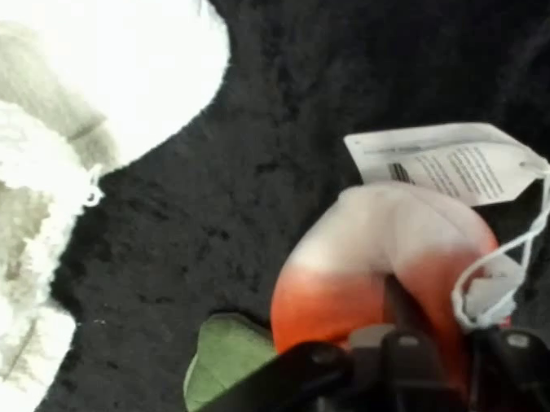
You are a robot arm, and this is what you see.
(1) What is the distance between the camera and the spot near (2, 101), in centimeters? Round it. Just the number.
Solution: 17
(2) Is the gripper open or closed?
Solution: Mostly closed, around soft material
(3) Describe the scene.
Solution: A dark gripper reaches in from the bottom edge to a soft orange-and-white item with a white printed tag on a string. A green piece sits beside it, and bright white fuzzy material lies on the left. Everything rests on a black, fabric-like surface.
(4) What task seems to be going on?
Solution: Grasping a soft item
